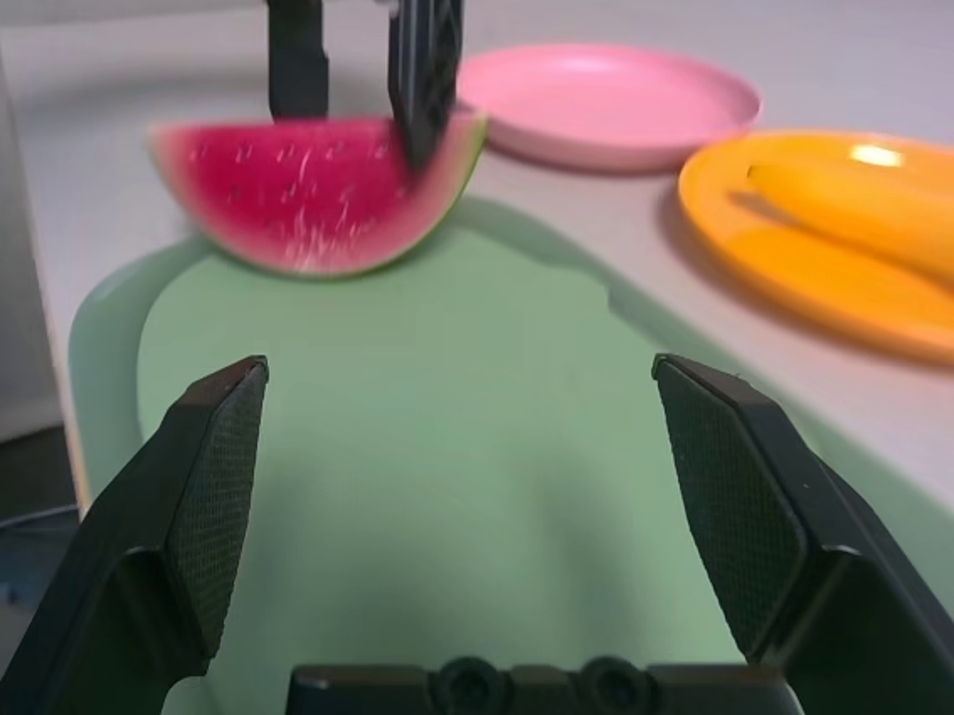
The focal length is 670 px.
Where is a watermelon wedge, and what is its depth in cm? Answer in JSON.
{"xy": [302, 197], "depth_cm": 27.1}
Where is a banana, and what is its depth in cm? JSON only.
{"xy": [884, 212], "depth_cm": 29.6}
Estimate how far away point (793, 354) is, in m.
0.254
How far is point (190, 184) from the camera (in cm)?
26.8
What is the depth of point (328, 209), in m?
0.274
